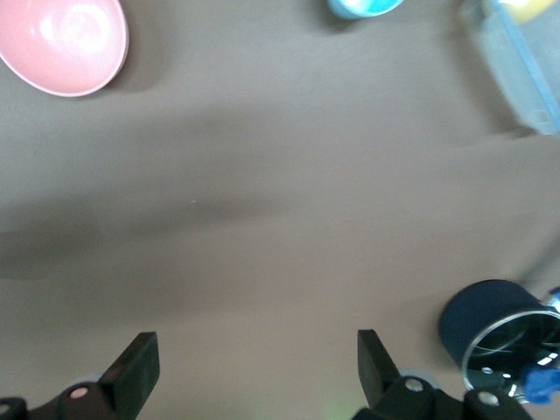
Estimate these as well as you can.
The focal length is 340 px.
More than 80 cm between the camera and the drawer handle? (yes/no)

Not visible

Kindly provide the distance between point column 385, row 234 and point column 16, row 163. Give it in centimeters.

Roughly 50.6 cm

